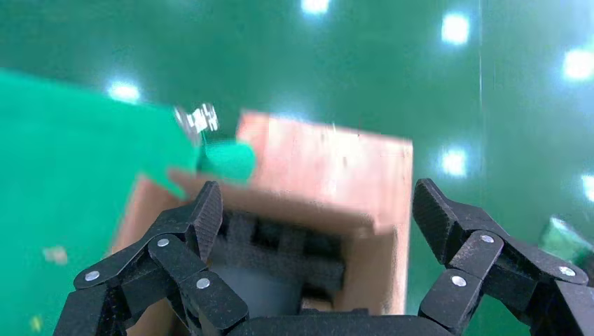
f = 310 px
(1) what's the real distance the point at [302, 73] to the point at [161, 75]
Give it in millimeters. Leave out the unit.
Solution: 261
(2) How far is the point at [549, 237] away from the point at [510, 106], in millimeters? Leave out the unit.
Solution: 259
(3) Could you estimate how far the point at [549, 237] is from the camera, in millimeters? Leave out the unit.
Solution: 556
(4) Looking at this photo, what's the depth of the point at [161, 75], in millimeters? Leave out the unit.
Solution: 557
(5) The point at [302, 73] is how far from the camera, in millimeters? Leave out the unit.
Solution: 580
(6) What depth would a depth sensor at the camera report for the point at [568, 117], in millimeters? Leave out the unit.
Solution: 613
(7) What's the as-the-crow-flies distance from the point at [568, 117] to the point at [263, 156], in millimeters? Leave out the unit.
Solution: 619
